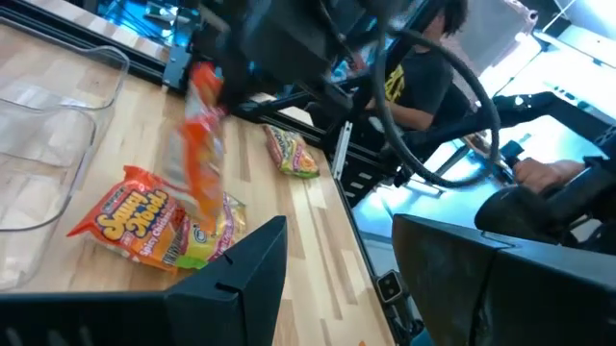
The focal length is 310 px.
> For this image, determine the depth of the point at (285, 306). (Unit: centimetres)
44.6
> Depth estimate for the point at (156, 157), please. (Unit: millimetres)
511
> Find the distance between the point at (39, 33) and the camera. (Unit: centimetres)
54.8
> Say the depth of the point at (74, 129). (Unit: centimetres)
45.3
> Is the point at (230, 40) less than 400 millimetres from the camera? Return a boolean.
true
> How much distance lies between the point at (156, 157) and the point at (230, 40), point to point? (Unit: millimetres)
333
